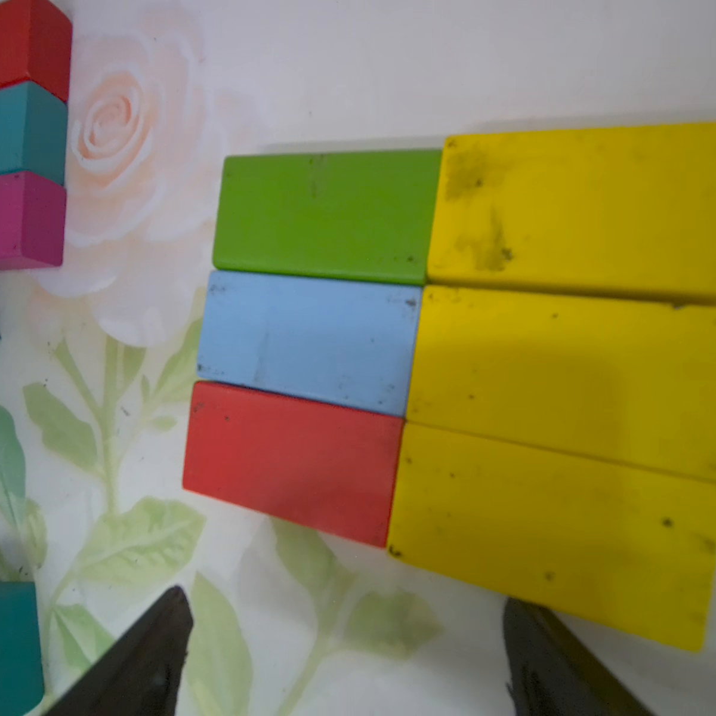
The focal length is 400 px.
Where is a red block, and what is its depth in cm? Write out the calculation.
Location: (293, 458)
Opposite edges: (279, 517), (302, 399)
Size in pixels = sqrt((302 - 279)^2 + (517 - 399)^2) = 120 px
True size ≈ 3.0 cm
Depth = focal length * true size / size in pixels = 400 * 3.0 / 120 = 10.0 cm
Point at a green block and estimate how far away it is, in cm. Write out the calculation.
Location: (317, 215)
Opposite edges: (321, 277), (331, 154)
Size in pixels = sqrt((331 - 321)^2 + (277 - 154)^2) = 123 px
True size ≈ 3.0 cm
Depth = focal length * true size / size in pixels = 400 * 3.0 / 123 = 9.8 cm
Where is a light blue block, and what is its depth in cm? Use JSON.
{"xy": [317, 339], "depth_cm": 10.3}
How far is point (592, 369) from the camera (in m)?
0.082
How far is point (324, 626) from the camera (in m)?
0.117
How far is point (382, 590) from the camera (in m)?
0.111
